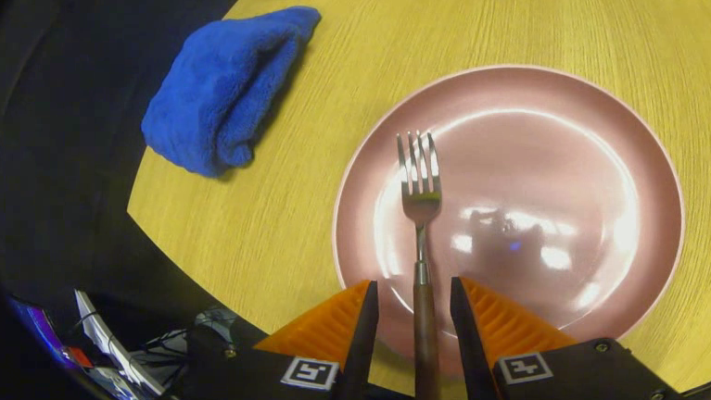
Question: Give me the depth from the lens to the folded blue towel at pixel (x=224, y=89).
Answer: I'd say 208 mm.

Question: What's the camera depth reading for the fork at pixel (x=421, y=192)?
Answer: Depth: 173 mm.

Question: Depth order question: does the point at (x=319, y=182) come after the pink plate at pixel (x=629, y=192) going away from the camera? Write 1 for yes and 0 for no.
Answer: 1

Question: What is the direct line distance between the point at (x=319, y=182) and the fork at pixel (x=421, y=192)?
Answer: Around 78 mm.

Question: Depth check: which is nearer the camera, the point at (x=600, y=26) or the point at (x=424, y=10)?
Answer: The nearer one is the point at (x=600, y=26).

